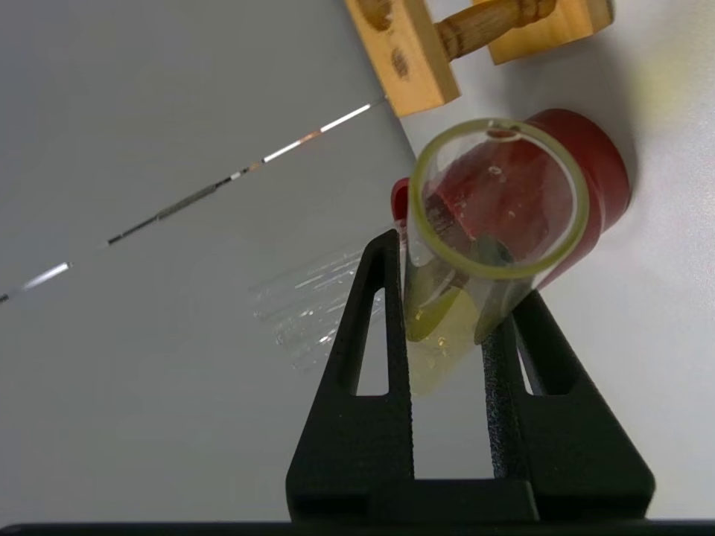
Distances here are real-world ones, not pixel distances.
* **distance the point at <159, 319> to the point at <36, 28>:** 0.20 metres
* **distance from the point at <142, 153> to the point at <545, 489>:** 0.34 metres
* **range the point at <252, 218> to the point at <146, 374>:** 0.14 metres
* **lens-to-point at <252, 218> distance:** 0.37 metres
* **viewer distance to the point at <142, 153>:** 0.34 metres
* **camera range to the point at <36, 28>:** 0.30 metres
